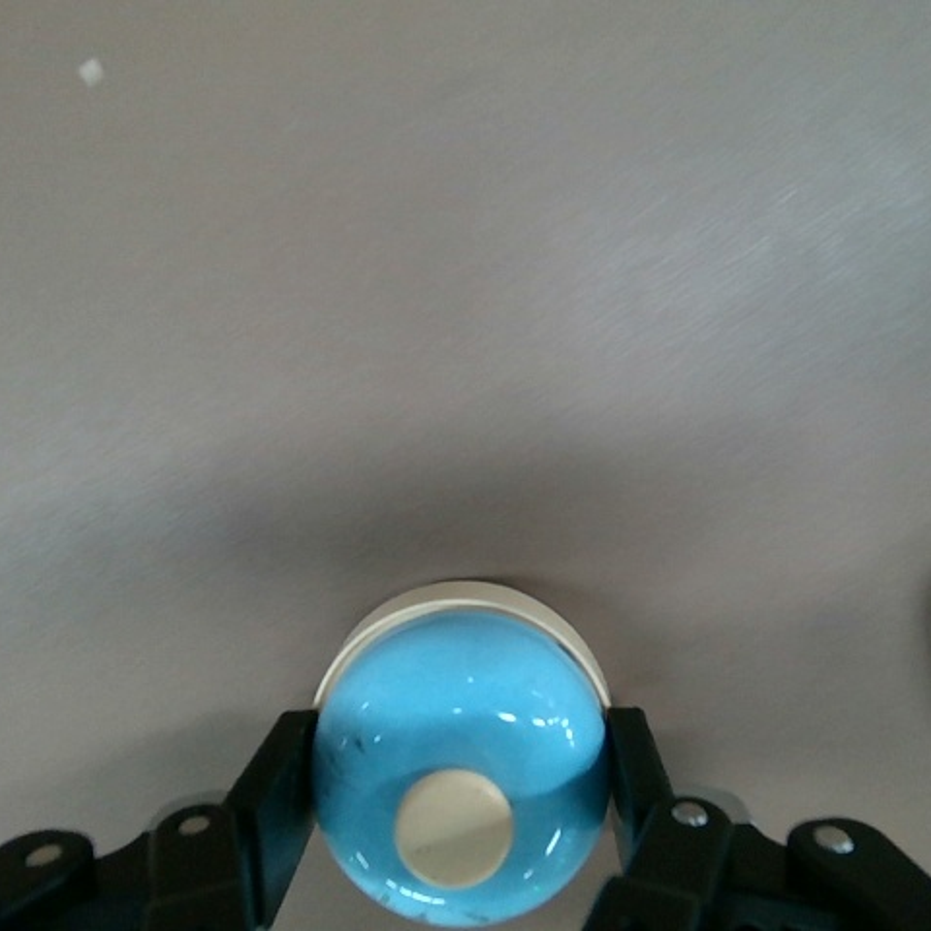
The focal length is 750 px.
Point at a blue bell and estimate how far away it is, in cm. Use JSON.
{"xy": [452, 778], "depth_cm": 11.8}
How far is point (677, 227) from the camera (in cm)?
15.3
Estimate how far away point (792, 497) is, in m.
0.16
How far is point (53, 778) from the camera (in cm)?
17.6
